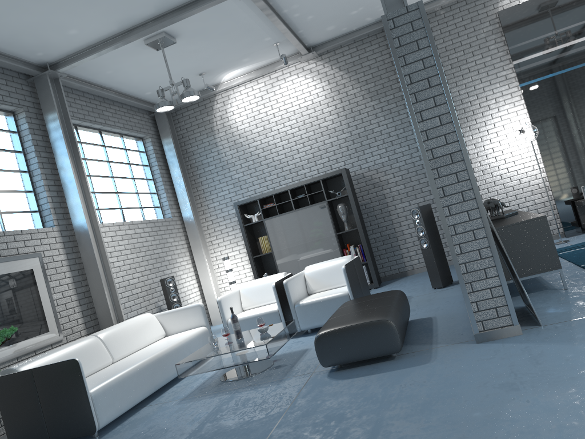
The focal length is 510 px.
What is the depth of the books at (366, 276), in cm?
790.9
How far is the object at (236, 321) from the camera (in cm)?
492.6
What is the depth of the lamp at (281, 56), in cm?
772.4
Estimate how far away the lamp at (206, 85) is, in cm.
806.4
